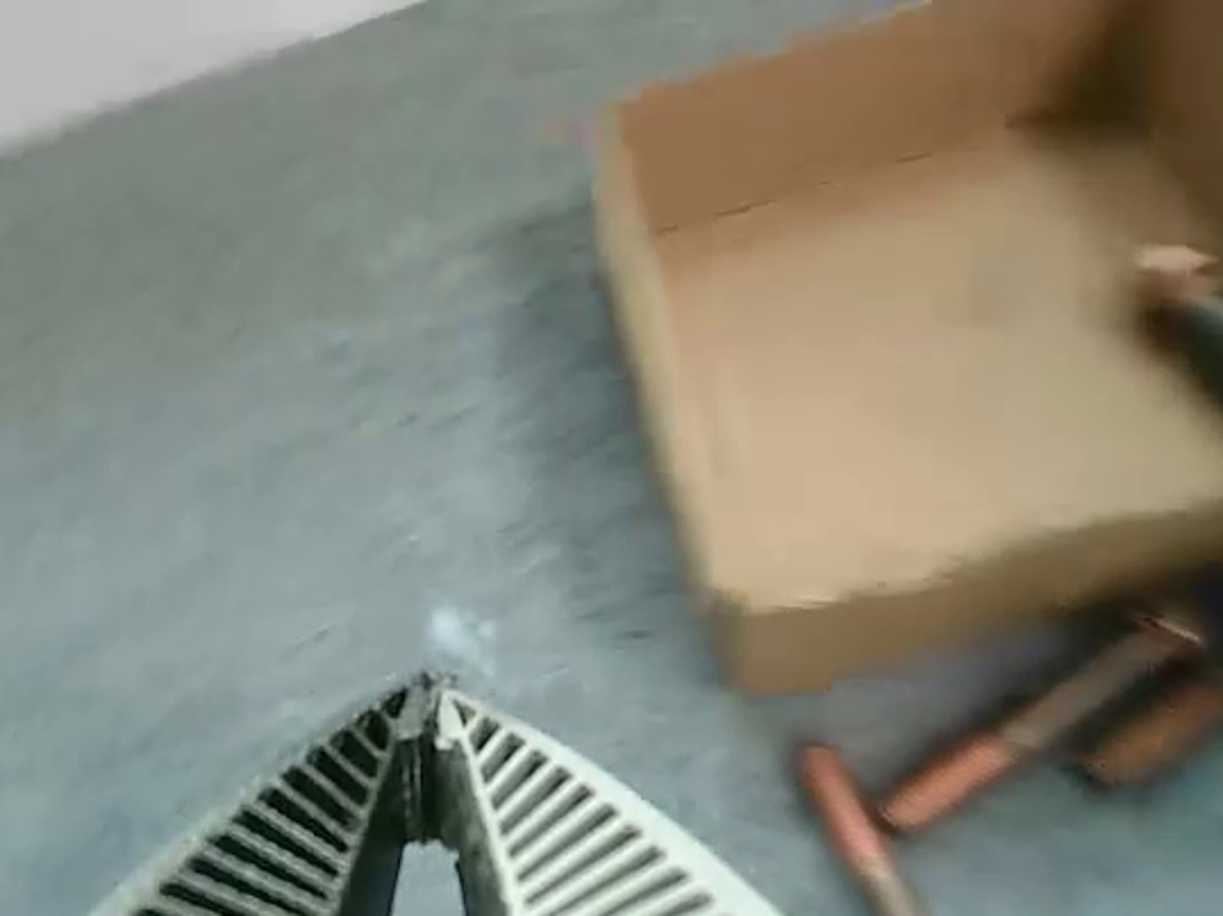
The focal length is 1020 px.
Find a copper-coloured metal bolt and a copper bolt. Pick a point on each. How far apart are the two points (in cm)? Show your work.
Copper-coloured metal bolt: at (1165, 737), depth: about 20.2 cm
Copper bolt: at (987, 755), depth: about 20.9 cm
Gap in the image plane: about 3.2 cm
Depth gap = 20.9 - 20.2 = 0.7 cm
Distance = sqrt(gap in the image plane^2 + depth gap^2) = sqrt(3.2^2 + 0.7^2) = 3.3 cm
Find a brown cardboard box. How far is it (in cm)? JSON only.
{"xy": [928, 442], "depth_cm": 25.3}
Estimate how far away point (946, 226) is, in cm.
28.5
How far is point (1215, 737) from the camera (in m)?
0.206
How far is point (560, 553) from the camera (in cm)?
27.1
